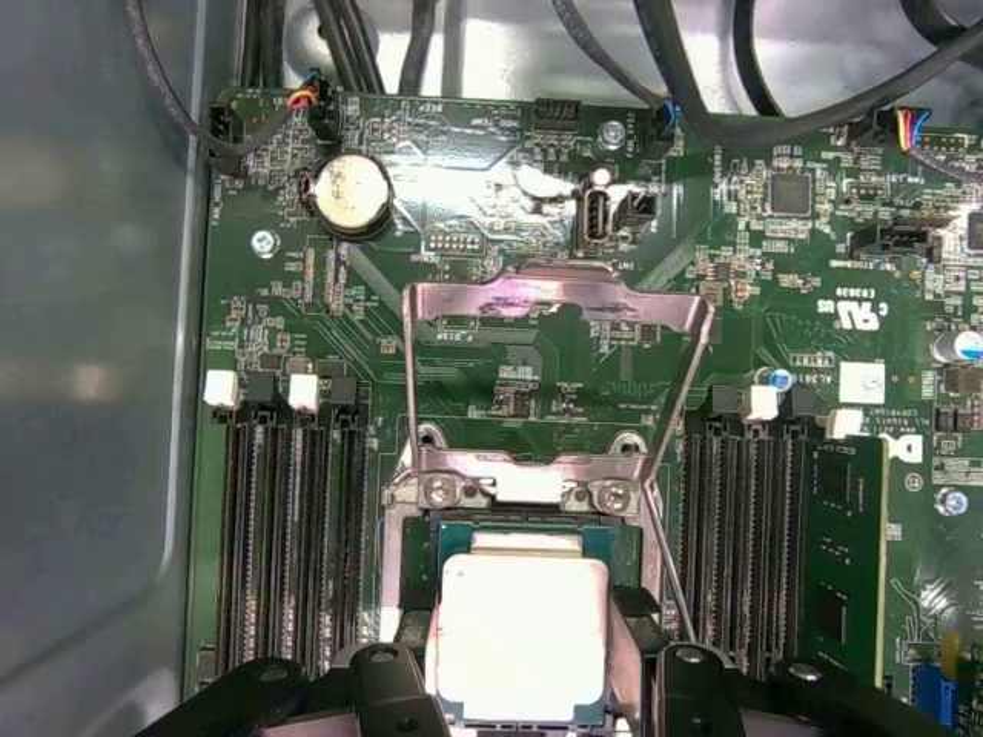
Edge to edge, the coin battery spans 0.023 m.
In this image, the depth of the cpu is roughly 0.153 m.
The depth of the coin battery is 0.164 m.
